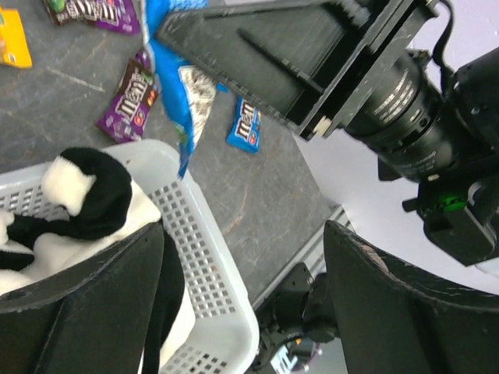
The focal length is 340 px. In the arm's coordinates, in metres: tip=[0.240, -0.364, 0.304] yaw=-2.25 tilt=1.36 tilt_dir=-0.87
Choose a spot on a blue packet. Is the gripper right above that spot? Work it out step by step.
Blue packet: pixel (244, 134)
Spot straight below the gripper: (62, 288)
Offset right in the image ≈ 0.234 m
Offset up in the image ≈ 0.272 m
Image right, in the arm's axes = (cos(yaw), sin(yaw)) = (cos(-2.25), sin(-2.25)) = (-0.628, -0.778)
Image up, in the arm's axes = (-sin(yaw), cos(yaw)) = (0.778, -0.628)
Move = offset right × image right + offset up × image up = 0.234 × (-0.628, -0.778) + 0.272 × (0.778, -0.628) = (0.065, -0.353) m
Goal = tip + move = (0.240, -0.364) + (0.065, -0.353) = (0.305, -0.717) m
Distance to move = √(0.065² + (-0.353)²) = 0.359 m
Lined up (within 0.02 m)? 0.359 ≥ 0.02, so no
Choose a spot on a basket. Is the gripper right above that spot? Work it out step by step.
Basket: pixel (219, 350)
Spot straight below the gripper: (62, 288)
Offset right in the image ≈ 0.153 m
Offset up in the image ≈ -0.061 m
Image right, in the arm's axes = (cos(yaw), sin(yaw)) = (cos(-2.25), sin(-2.25)) = (-0.628, -0.778)
Image up, in the arm's axes = (-sin(yaw), cos(yaw)) = (0.778, -0.628)
Move = offset right × image right + offset up × image up = 0.153 × (-0.628, -0.778) + (-0.061) × (0.778, -0.628) = (-0.144, -0.081) m
Goal = tip + move = (0.240, -0.364) + (-0.144, -0.081) = (0.096, -0.445) m
Distance to move = √((-0.144)² + (-0.081)²) = 0.165 m
Lined up (within 0.02 m)? 0.165 ≥ 0.02, so no
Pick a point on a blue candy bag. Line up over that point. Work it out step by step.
Blue candy bag: pixel (186, 87)
Spot straight below the gripper: (62, 288)
Offset right in the image ≈ -0.029 m, ignoring height (the point only appears right of the landing spot because of the viewpoint)
Offset up in the image ≈ 0.068 m
Image right, in the arm's axes = (cos(yaw), sin(yaw)) = (cos(-2.25), sin(-2.25)) = (-0.628, -0.778)
Image up, in the arm's axes = (-sin(yaw), cos(yaw)) = (0.778, -0.628)
Move = offset right × image right + offset up × image up = -0.029 × (-0.628, -0.778) + 0.068 × (0.778, -0.628) = (0.071, -0.020) m
Goal = tip + move = (0.240, -0.364) + (0.071, -0.020) = (0.311, -0.384) m
Distance to move = √(0.071² + (-0.020)²) = 0.074 m
Lined up to begin with (within 0.02 m)? 0.074 ≥ 0.02, so no
